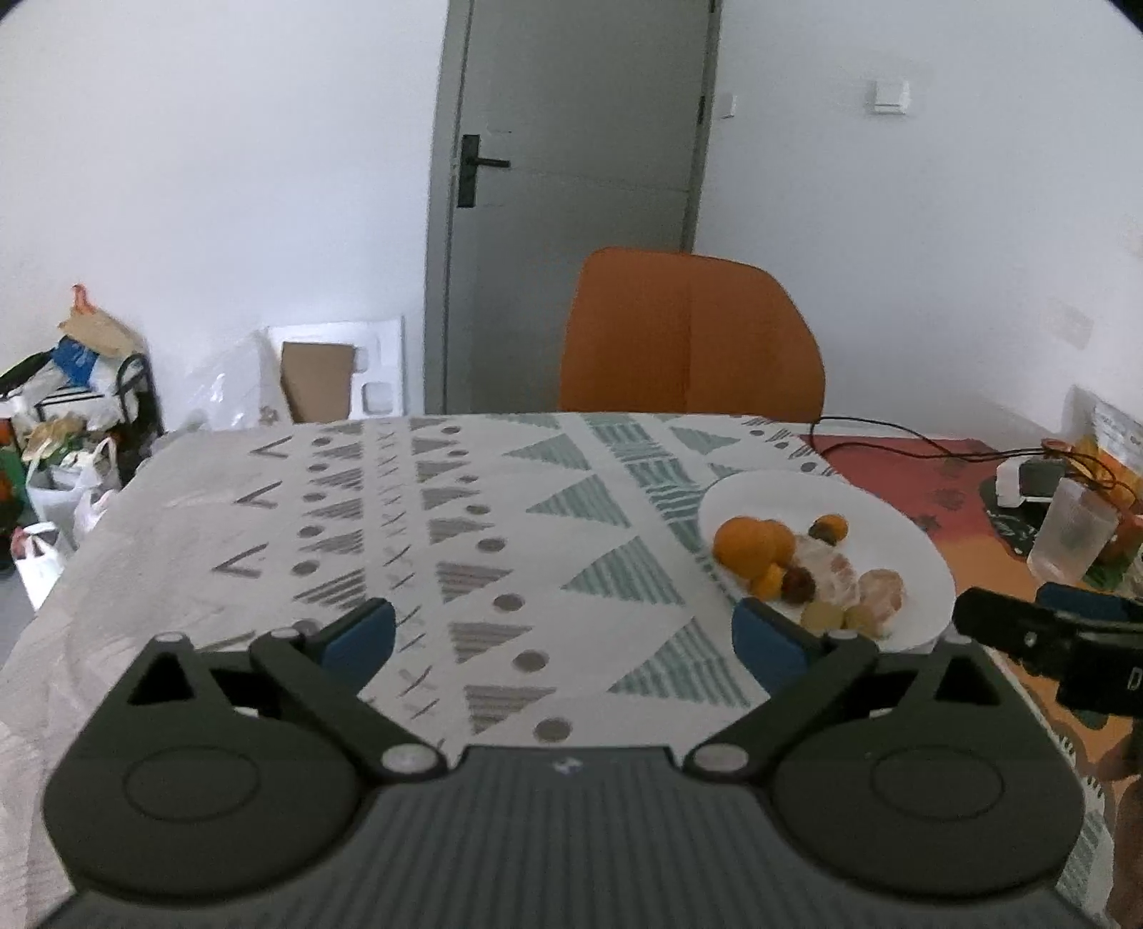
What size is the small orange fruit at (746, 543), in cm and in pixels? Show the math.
True size ≈ 3.6 cm
Endpoints: (728, 568), (762, 522)
Size in the image = √((762 - 728)² + (568 - 522)²) = 57 px
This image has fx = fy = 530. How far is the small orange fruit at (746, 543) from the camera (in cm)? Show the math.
Depth = focal length · true size / size in the image = 530 · 3.6 / 57 = 33.5 cm
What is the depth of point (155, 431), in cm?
144.5
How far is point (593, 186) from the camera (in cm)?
152.0
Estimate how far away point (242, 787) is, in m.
0.05
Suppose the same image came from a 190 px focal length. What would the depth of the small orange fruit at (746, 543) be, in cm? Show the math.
Depth = focal length · true size / size in the image = 190 · 3.6 / 57 = 12.0 cm
